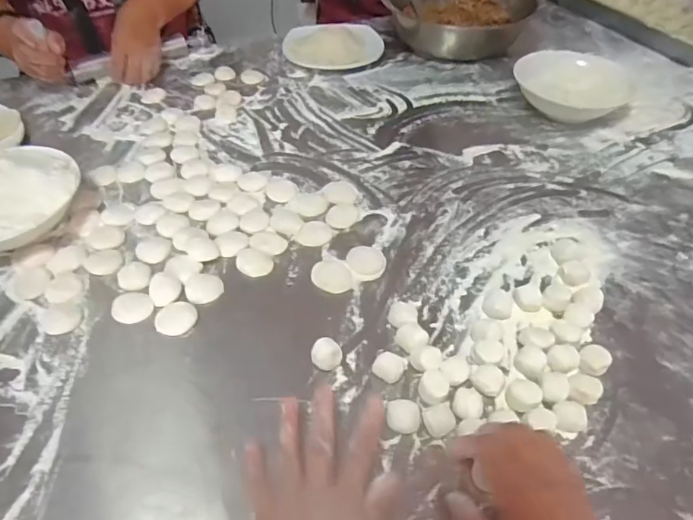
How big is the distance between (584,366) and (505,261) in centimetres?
14.3

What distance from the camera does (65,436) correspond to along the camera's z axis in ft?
1.352

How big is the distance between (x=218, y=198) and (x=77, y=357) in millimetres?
245

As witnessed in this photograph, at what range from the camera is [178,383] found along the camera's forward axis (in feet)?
1.446

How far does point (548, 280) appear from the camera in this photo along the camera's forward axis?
539mm

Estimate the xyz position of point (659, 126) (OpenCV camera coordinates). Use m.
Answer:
(0.462, -0.198, 0.750)

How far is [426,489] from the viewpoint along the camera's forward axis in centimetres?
39.0

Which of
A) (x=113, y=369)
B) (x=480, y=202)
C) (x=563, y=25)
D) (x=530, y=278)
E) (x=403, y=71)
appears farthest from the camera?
(x=563, y=25)

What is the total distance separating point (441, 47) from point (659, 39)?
398 mm

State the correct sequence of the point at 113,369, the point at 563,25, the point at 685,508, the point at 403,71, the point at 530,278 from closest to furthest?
the point at 685,508 → the point at 113,369 → the point at 530,278 → the point at 403,71 → the point at 563,25

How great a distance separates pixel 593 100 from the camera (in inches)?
29.35

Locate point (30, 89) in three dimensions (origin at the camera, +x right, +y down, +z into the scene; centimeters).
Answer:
(-52.4, -28.2, 79.5)

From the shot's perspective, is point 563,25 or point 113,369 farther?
point 563,25

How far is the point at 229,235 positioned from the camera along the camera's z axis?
22.38 inches

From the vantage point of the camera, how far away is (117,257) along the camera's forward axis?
1.778 ft

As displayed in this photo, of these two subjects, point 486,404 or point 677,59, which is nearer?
point 486,404

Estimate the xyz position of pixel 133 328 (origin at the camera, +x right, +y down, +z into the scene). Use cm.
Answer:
(-21.2, 6.8, 48.1)

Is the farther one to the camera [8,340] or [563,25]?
[563,25]

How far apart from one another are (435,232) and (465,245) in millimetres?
39

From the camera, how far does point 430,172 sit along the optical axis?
2.192 feet

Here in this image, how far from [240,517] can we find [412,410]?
6.22 inches

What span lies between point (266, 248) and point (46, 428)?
0.884 ft

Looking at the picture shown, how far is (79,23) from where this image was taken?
94.9 centimetres
